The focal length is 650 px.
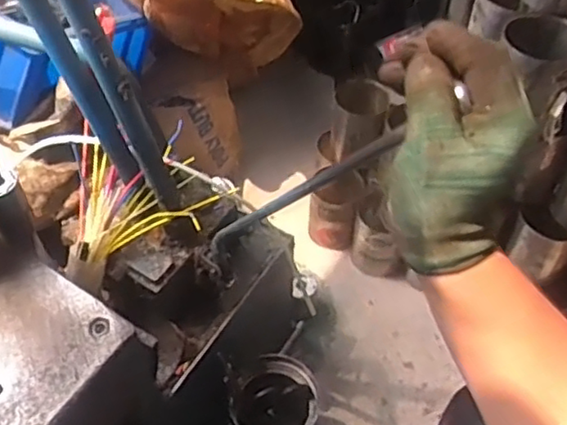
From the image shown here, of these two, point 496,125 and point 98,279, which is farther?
point 98,279

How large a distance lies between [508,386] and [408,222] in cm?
11.7

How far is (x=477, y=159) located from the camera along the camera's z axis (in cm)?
36.1

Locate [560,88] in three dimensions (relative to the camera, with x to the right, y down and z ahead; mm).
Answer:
(317, -143, 762)

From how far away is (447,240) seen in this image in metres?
0.388

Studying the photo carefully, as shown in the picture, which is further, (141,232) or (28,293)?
(141,232)

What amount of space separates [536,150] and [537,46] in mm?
136

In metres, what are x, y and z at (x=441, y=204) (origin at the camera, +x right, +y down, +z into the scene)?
(0.089, -0.005, 0.376)

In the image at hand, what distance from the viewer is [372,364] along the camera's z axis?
3.448 ft

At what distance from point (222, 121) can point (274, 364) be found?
51.7 centimetres

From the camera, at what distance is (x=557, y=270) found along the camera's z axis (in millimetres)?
968

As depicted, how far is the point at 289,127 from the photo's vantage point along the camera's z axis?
1619 mm

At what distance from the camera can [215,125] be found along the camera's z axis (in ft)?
3.981

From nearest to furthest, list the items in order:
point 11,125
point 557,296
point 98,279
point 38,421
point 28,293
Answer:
point 38,421 < point 28,293 < point 98,279 < point 11,125 < point 557,296

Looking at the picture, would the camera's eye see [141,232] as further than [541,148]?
No

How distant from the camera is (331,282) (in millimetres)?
1151

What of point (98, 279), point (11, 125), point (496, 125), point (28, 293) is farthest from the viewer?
point (11, 125)

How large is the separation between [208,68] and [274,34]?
0.473 feet

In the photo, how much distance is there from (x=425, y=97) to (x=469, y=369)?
0.584 feet

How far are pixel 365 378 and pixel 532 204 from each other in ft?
1.203

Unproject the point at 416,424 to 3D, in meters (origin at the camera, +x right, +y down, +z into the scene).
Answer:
(0.196, 0.314, 0.993)

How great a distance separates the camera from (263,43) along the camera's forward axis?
3.831ft

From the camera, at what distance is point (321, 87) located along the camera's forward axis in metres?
1.545
